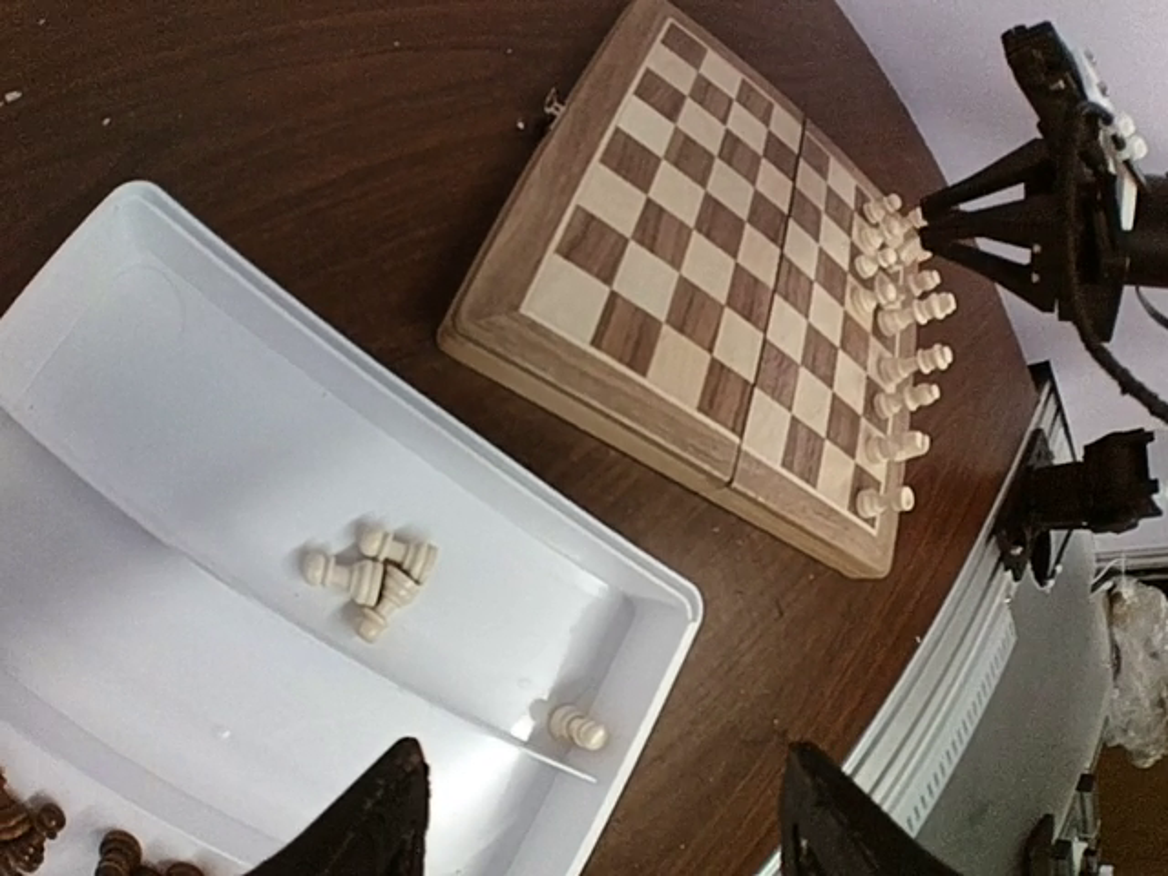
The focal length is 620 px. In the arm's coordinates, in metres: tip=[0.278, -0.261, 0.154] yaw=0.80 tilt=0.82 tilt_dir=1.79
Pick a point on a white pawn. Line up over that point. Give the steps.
White pawn: pixel (358, 579)
Going straight down, the gripper lands at: (411, 671)
Offset right in the image ≈ -0.024 m
Offset up in the image ≈ 0.033 m
Image right, in the arm's axes = (cos(yaw), sin(yaw)) = (cos(0.80), sin(0.80)) = (0.697, 0.717)
Image up, in the arm's axes = (-sin(yaw), cos(yaw)) = (-0.717, 0.697)
Move = offset right × image right + offset up × image up = -0.024 × (0.697, 0.717) + 0.033 × (-0.717, 0.697) = (-0.040, 0.006) m
Target = tip + move = (0.278, -0.261) + (-0.040, 0.006) = (0.238, -0.255) m
Length of the move = √((-0.040)² + 0.006²) = 0.040 m
Lined up already (within 0.02 m)? 0.040 ≥ 0.02, so no
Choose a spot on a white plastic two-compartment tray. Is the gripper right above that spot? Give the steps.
White plastic two-compartment tray: pixel (196, 433)
Going straight down, the gripper lands at: (411, 671)
Offset right in the image ≈ -0.088 m
Offset up in the image ≈ 0.079 m
Image right, in the arm's axes = (cos(yaw), sin(yaw)) = (cos(0.80), sin(0.80)) = (0.697, 0.717)
Image up, in the arm's axes = (-sin(yaw), cos(yaw)) = (-0.717, 0.697)
Move = offset right × image right + offset up × image up = -0.088 × (0.697, 0.717) + 0.079 × (-0.717, 0.697) = (-0.118, -0.008) m
Target = tip + move = (0.278, -0.261) + (-0.118, -0.008) = (0.160, -0.269) m
Length of the move = √((-0.118)² + (-0.008)²) = 0.118 m
Lined up (within 0.02 m)? 0.118 ≥ 0.02, so no
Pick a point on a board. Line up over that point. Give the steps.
Board: pixel (663, 274)
Going straight down, the gripper lands at: (411, 671)
Offset right in the image ≈ 0.097 m
Offset up in the image ≈ 0.177 m
Image right, in the arm's axes = (cos(yaw), sin(yaw)) = (cos(0.80), sin(0.80)) = (0.697, 0.717)
Image up, in the arm's axes = (-sin(yaw), cos(yaw)) = (-0.717, 0.697)
Move = offset right × image right + offset up × image up = 0.097 × (0.697, 0.717) + 0.177 × (-0.717, 0.697) = (-0.059, 0.193) m
Target = tip + move = (0.278, -0.261) + (-0.059, 0.193) = (0.219, -0.068) m
Length of the move = √((-0.059)² + 0.193²) = 0.202 m
Lined up already (within 0.02 m)? 0.202 ≥ 0.02, so no
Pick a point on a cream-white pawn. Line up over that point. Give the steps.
Cream-white pawn: pixel (570, 725)
Going straight down, the gripper lands at: (411, 671)
Offset right in the image ≈ 0.062 m
Offset up in the image ≈ -0.022 m
Image right, in the arm's axes = (cos(yaw), sin(yaw)) = (cos(0.80), sin(0.80)) = (0.697, 0.717)
Image up, in the arm's axes = (-sin(yaw), cos(yaw)) = (-0.717, 0.697)
Move = offset right × image right + offset up × image up = 0.062 × (0.697, 0.717) + (-0.022) × (-0.717, 0.697) = (0.059, 0.029) m
Target = tip + move = (0.278, -0.261) + (0.059, 0.029) = (0.337, -0.232) m
Length of the move = √(0.059² + 0.029²) = 0.066 m
Lined up already (within 0.02 m)? 0.066 ≥ 0.02, so no
